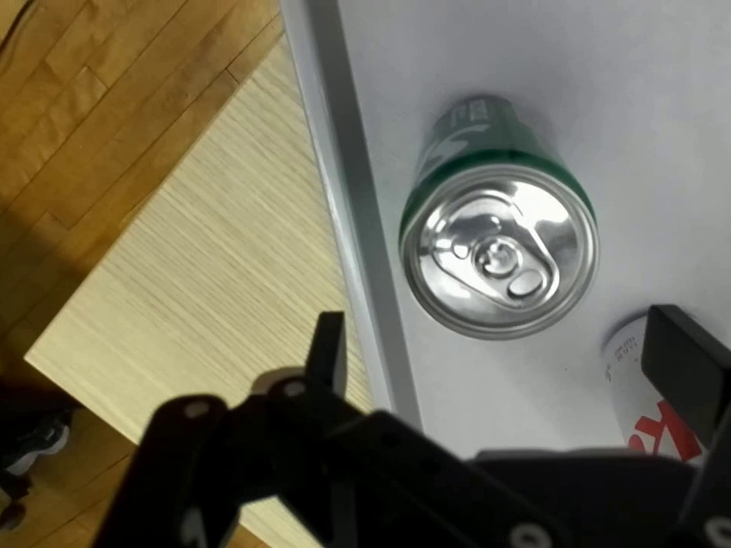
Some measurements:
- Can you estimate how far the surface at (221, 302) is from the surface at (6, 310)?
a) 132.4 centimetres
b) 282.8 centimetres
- a)
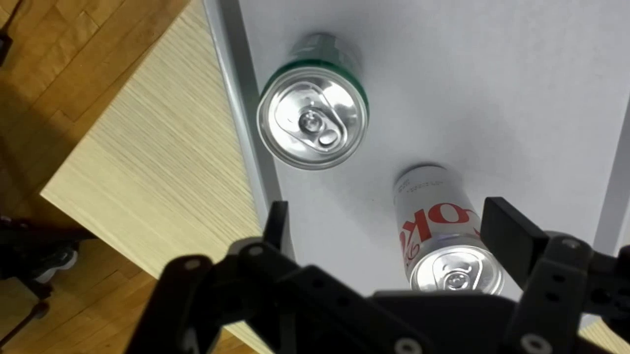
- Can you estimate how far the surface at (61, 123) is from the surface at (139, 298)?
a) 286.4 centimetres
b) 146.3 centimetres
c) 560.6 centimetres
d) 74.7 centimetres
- d)
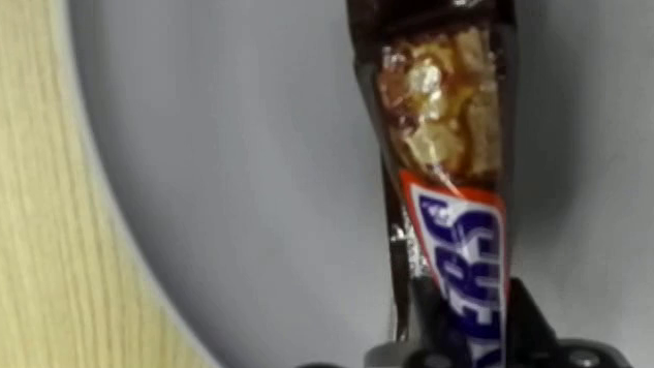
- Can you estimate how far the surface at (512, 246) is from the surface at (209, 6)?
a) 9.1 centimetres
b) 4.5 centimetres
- a)
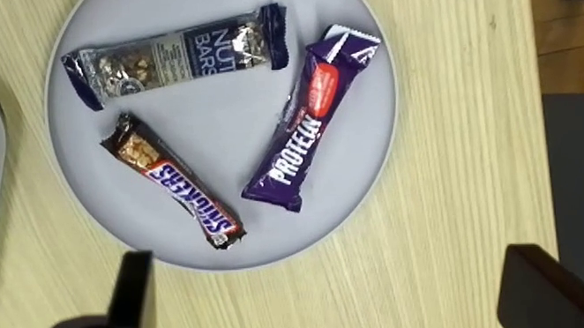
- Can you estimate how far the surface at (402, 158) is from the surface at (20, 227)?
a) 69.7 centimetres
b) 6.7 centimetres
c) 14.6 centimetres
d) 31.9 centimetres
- d)
